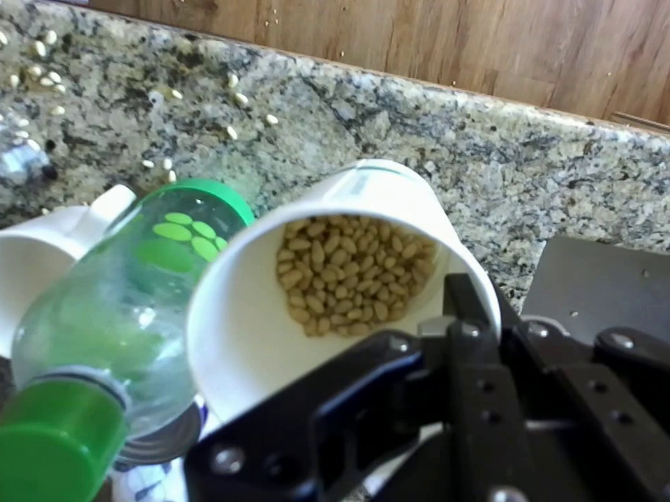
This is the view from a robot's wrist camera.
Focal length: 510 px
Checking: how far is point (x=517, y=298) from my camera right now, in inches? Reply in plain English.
From the viewpoint of this photo, point (x=517, y=298) is 17.3 inches away.

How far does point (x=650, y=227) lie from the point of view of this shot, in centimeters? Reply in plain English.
Looking through the camera, point (x=650, y=227) is about 41.6 centimeters away.

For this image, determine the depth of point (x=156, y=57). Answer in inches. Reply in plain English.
Along the camera's viewing axis, point (x=156, y=57) is 14.6 inches out.

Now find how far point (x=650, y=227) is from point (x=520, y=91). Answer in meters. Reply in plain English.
Point (x=520, y=91) and point (x=650, y=227) sit about 0.897 meters from each other.

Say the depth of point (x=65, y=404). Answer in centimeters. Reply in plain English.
Measured from the camera, point (x=65, y=404) is 18.6 centimeters away.

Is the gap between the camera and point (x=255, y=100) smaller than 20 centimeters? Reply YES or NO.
NO

